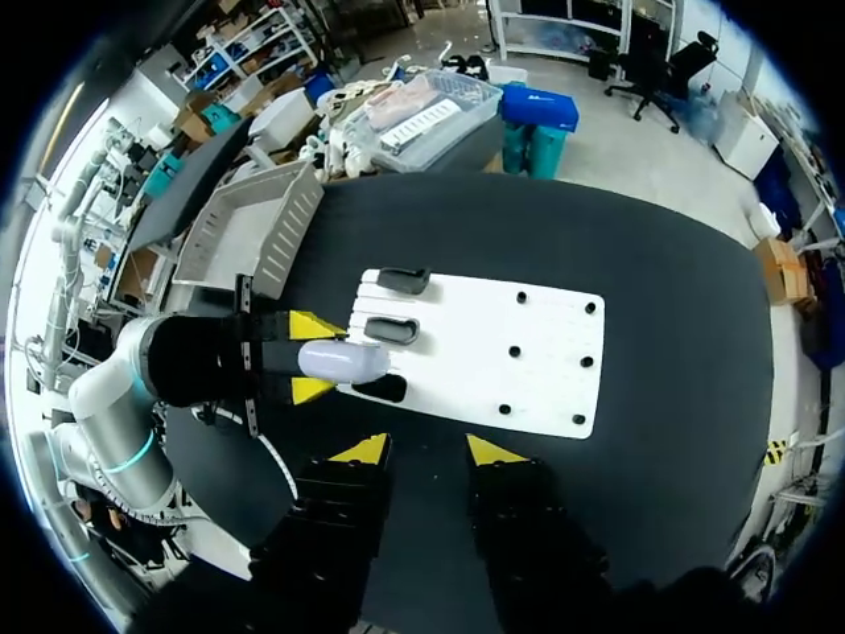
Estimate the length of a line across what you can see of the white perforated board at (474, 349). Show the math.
Physical size ≈ 15.6 cm
Endpoints: (464, 421), (485, 281)
Apparent size = √((485 − 464)² + (421 − 281)²) = 142 px
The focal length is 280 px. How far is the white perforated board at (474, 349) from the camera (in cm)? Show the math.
Distance from the camera = focal length × physical size / apparent size = 280 × 15.6 / 142 = 30.8 cm
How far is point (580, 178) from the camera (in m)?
1.160
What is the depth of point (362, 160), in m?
0.691
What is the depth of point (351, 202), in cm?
41.0
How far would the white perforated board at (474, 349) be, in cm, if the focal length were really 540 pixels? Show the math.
Distance from the camera = focal length × physical size / apparent size = 540 × 15.6 / 142 = 59.3 cm
